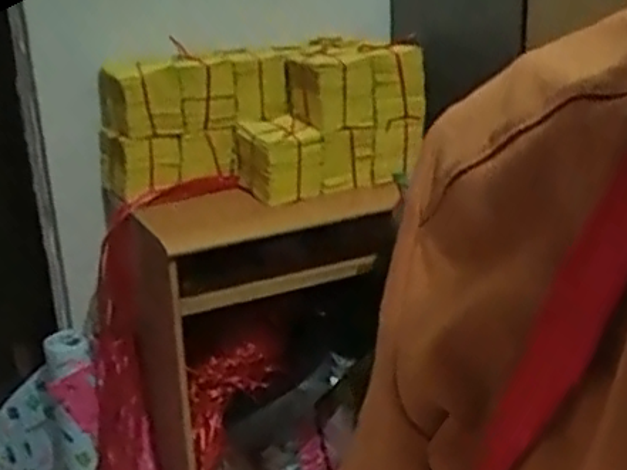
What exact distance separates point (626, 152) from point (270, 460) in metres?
1.945

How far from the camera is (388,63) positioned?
1806 millimetres

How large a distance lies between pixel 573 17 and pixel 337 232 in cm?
66.1

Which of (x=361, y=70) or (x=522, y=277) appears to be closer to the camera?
(x=522, y=277)

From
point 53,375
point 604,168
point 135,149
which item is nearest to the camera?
point 604,168

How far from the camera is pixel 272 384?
6.296ft

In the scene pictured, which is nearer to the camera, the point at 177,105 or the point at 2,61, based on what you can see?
the point at 177,105

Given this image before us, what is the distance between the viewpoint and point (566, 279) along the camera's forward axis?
19.6 cm

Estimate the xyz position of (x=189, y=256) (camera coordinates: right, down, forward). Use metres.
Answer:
(-0.236, 0.041, 1.574)

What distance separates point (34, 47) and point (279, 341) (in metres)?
0.906

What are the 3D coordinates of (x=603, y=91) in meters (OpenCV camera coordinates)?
(0.073, -0.036, 0.207)

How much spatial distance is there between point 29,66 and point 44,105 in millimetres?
115

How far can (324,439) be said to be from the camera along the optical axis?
2150 millimetres

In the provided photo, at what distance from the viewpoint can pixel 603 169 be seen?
19.7cm

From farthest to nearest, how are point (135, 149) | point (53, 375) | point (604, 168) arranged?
point (53, 375)
point (135, 149)
point (604, 168)

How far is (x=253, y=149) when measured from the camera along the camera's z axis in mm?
1837

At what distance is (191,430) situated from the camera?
1.858 meters

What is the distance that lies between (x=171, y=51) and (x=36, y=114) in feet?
1.284

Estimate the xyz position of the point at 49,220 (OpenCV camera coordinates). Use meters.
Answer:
(-0.636, -0.034, 1.981)

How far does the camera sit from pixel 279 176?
1.776 m

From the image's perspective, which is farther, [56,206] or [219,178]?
[56,206]

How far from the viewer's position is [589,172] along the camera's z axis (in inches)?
7.90

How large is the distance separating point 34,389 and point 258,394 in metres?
0.567
